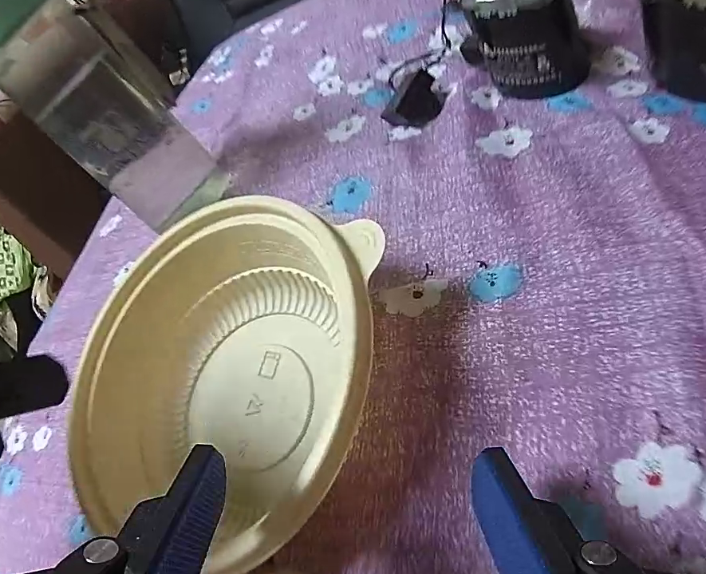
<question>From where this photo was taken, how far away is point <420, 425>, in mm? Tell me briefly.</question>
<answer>Relative to the camera, point <420, 425> sits at a depth of 161 mm.</answer>
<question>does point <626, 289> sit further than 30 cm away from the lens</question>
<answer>No</answer>
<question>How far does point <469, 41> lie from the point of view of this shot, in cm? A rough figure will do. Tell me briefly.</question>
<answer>Along the camera's viewing axis, point <469, 41> is 25 cm out.</answer>
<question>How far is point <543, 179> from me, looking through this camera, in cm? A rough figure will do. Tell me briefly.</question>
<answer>From the lens, point <543, 179> is about 20 cm away.</answer>
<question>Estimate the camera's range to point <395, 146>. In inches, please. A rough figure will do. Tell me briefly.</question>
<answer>The camera is separated from point <395, 146> by 10 in.</answer>
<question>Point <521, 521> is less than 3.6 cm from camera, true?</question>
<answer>No</answer>
